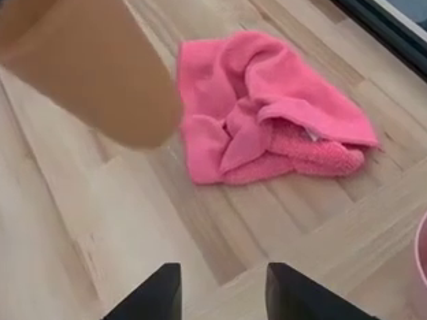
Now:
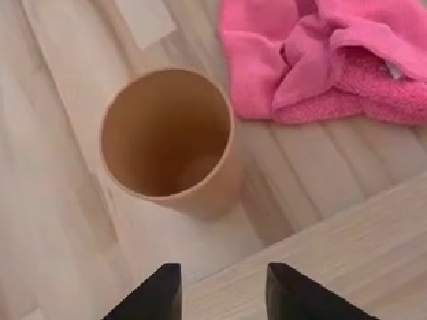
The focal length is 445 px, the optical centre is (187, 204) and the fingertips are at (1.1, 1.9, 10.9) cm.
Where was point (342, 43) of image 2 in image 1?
[266, 115]
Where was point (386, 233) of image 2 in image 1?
[318, 260]
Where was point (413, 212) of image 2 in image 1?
[338, 242]
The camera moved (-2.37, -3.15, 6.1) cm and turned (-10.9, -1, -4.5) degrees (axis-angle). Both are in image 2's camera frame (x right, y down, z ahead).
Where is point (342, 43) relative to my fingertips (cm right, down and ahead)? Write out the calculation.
Match in image 1: (266, 115)
Lens distortion: small
Without the rotation = (266, 115) rotated by (10.9, 1, 4.5) degrees = (289, 29)
Disparity in x = 289 - 342 = -53 px
Pixels from centre = 289 - 187 = 102 px
Depth = (focal length · move right - pixels from centre · move ahead) / disparity = (445 · (-2.37) - 102 · 6.1) / (-53) = (-1054.65 - 622.2) / (-53) = -1676.85 / (-53) = 31.6 cm
Right of the camera ≈ 11.1 cm
Down from the camera ≈ -11.5 cm
Offset = (right, down, depth) - fingertips = (11.1, -11.5, 31.6) - (1.1, 1.9, 10.9) = (10.0, -13.4, 20.7) cm
Would the fingertips close on that exact spot? no
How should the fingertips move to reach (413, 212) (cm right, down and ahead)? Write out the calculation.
Match in image 1: (338, 242)
Lens distortion: small
Without the rotation = (338, 242) rotated by (10.9, 1, 4.5) degrees = (346, 169)
Disparity in x = 346 - 413 = -67 px
Pixels from centre = 346 - 187 = 159 px
Depth = (focal length · move right - pixels from centre · move ahead) / disparity = (445 · (-2.37) - 159 · 6.1) / (-67) = (-1054.65 - 969.9) / (-67) = -2024.55 / (-67) = 30.2 cm
Right of the camera ≈ 15.6 cm
Down from the camera ≈ 0.6 cm
Offset = (right, down, depth) - fingertips = (15.6, 0.6, 30.2) - (1.1, 1.9, 10.9) = (14.5, -1.3, 19.3) cm
Would the fingertips close on that exact spot? no
